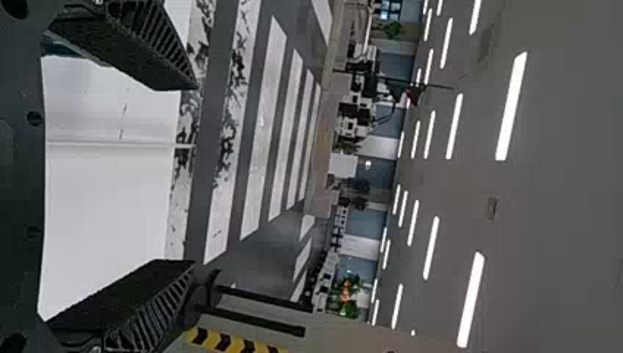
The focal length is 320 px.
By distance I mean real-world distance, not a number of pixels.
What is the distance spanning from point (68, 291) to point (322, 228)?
36.177 ft

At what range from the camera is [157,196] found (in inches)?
23.08

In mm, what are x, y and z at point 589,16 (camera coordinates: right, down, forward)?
(2307, -1313, 2625)

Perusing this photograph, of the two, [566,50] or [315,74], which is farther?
[315,74]

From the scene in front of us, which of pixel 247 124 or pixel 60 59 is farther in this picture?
pixel 247 124

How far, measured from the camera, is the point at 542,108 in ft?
10.096

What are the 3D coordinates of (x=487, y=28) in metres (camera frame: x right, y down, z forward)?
(2.908, -2.429, 5.236)

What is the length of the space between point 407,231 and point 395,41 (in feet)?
30.030

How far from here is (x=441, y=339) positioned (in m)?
4.753

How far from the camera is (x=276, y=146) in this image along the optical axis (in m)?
4.003

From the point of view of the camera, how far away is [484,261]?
148.53 inches

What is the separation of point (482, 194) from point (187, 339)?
149.95 inches

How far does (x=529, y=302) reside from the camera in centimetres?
273.6

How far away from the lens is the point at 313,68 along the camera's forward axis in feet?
17.371

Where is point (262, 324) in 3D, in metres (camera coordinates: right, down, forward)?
(-0.357, 1.081, 2.296)

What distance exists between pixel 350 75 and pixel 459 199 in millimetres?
3281

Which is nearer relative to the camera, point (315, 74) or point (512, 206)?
point (512, 206)

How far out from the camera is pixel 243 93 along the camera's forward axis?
2.712m

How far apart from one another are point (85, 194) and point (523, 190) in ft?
11.963

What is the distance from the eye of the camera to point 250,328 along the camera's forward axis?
2.553 m

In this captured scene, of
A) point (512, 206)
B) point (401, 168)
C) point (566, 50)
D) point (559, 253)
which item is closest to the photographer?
point (559, 253)

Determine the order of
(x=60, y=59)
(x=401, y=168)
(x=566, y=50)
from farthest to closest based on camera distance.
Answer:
1. (x=401, y=168)
2. (x=566, y=50)
3. (x=60, y=59)

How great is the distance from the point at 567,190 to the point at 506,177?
1.122 m
